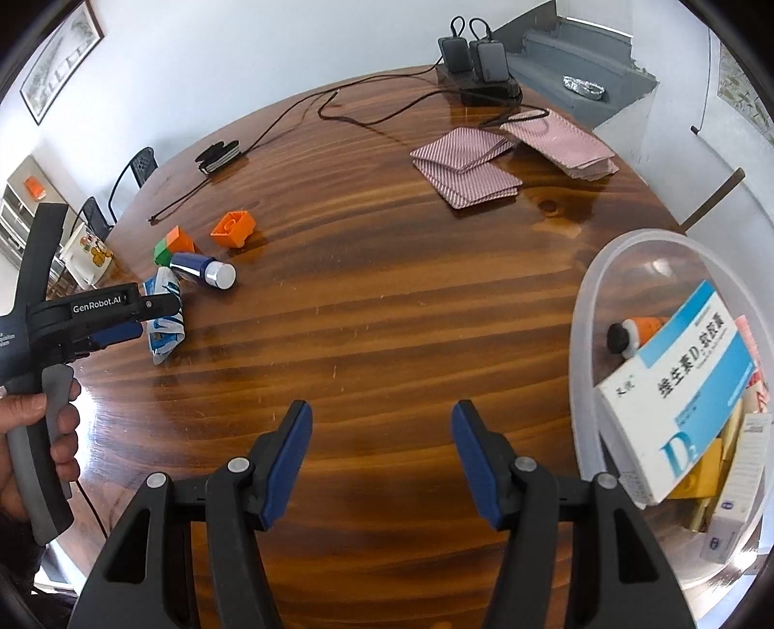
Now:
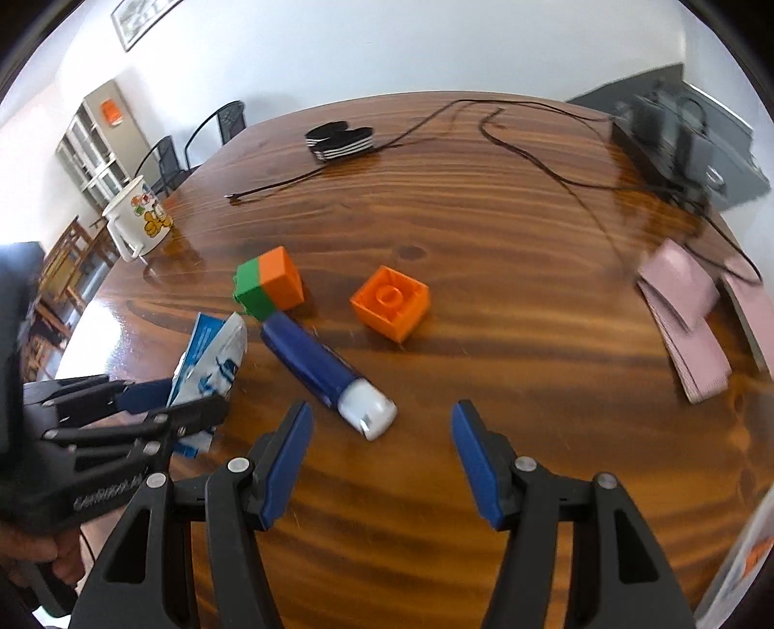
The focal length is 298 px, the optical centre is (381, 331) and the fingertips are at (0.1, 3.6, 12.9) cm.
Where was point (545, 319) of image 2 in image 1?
[328, 204]
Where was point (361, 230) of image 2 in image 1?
[227, 205]
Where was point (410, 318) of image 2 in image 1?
[242, 231]
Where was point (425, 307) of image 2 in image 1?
[252, 225]
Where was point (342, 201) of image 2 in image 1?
[218, 194]
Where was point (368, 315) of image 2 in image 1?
[219, 237]
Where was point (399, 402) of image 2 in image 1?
[239, 271]
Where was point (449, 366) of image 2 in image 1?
[267, 247]
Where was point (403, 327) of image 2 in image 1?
[239, 237]
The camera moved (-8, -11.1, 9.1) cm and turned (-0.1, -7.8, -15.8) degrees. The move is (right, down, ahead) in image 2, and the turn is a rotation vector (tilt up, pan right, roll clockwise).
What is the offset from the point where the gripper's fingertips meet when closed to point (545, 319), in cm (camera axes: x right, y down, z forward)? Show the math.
In image 1: (328, 204)
Lens distortion: too large to triangulate
Depth by eye ≈ 16.0 cm
Right of the camera ≈ 9.9 cm
Down from the camera ≈ -0.7 cm
Offset = (right, down, depth) - fingertips = (9.9, -0.7, 16.0) - (0.1, 3.6, 12.9) = (9.8, -4.3, 3.1) cm
Between the fingers? no
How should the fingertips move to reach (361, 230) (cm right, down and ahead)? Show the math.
In image 1: (227, 205)
Lens distortion: too large to triangulate
Depth by eye ≈ 23.4 cm
Right of the camera ≈ -1.6 cm
Down from the camera ≈ -8.2 cm
Offset = (right, down, depth) - fingertips = (-1.6, -8.2, 23.4) - (0.1, 3.6, 12.9) = (-1.7, -11.8, 10.5) cm
Between the fingers? no
